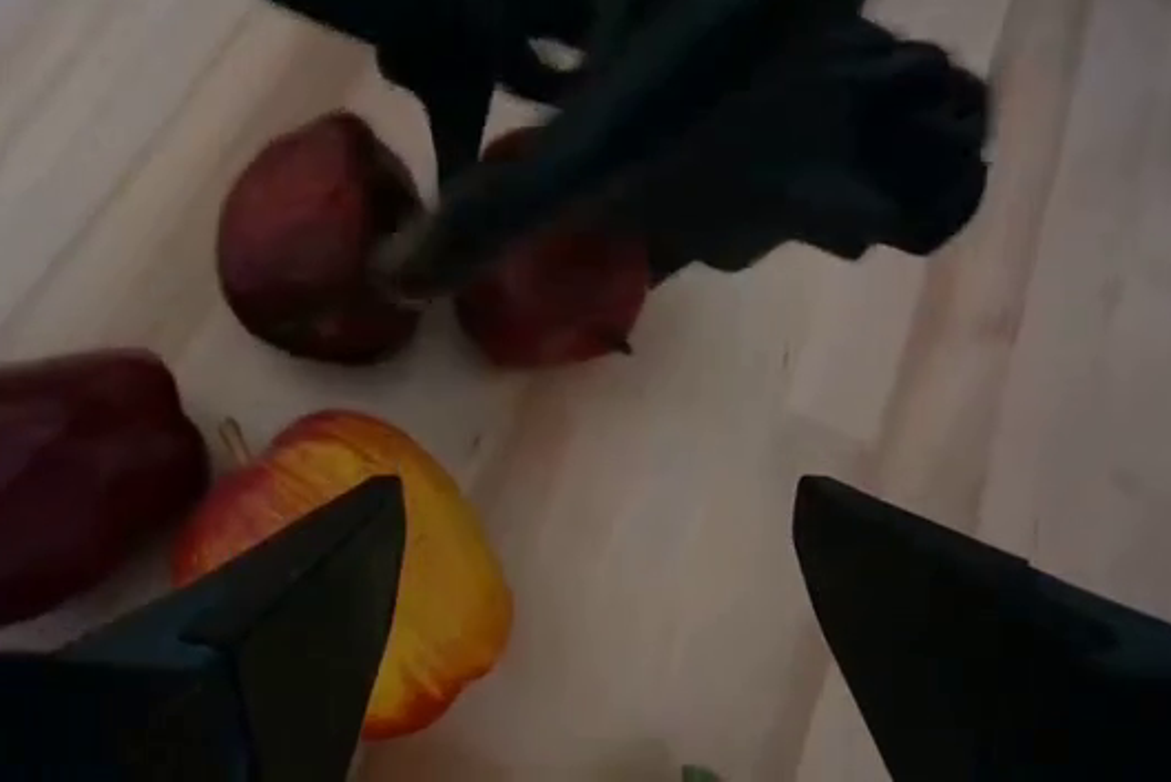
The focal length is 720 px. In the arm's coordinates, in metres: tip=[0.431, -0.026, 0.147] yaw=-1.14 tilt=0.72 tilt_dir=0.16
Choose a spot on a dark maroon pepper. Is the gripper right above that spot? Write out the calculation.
Dark maroon pepper: at (18, 468)
Where the gripper would land: (513, 566)
Gap right in the picture ≈ -0.118 m
Gap up in the picture ≈ 0.021 m
Picture right, in the arm's axes = (cos(yaw), sin(yaw)) = (cos(-1.14), sin(-1.14)) = (0.418, -0.909)
Picture up, in the arm's axes = (-sin(yaw), cos(yaw)) = (0.909, 0.418)
Move = gap right * picture right + gap up * picture up = -0.118 * (0.418, -0.909) + 0.021 * (0.909, 0.418) = (-0.030, 0.116) m
Target = tip + move = (0.431, -0.026) + (-0.030, 0.116) = (0.401, 0.090) m
Length of the move = sqrt((-0.030)^2 + 0.116^2) = 0.120 m
Lined up (within 0.02 m)? 0.120 >= 0.02, so no
